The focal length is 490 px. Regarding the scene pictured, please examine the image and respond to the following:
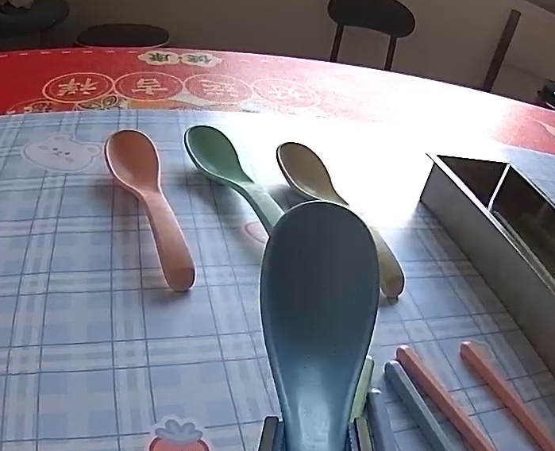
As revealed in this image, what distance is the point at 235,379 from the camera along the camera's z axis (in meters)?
0.211

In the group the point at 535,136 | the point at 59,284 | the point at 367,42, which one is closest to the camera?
the point at 59,284

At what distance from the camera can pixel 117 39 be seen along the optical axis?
3.535 feet

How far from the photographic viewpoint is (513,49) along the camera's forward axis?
149.9cm

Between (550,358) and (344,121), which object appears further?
(344,121)

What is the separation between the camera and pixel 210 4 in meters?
1.211

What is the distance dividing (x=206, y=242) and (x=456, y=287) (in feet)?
0.522

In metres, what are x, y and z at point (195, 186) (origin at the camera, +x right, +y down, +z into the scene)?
(-0.056, -0.027, 0.335)

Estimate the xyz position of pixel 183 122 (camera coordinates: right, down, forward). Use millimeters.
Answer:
(-81, -91, 416)

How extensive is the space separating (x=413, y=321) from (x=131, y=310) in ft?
0.501

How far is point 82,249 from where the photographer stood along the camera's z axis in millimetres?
263

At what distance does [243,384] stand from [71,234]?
0.463ft

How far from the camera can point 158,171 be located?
321 mm

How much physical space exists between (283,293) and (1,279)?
176 millimetres

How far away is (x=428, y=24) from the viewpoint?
1.390 meters

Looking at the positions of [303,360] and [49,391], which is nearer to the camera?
[303,360]

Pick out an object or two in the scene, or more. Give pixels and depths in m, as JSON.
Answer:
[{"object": "dark blue spoon", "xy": [317, 302], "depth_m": 0.141}, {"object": "stool", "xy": [369, 20], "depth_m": 1.266}, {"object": "red cloth", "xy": [238, 79], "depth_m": 0.530}]

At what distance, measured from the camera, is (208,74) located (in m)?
0.531
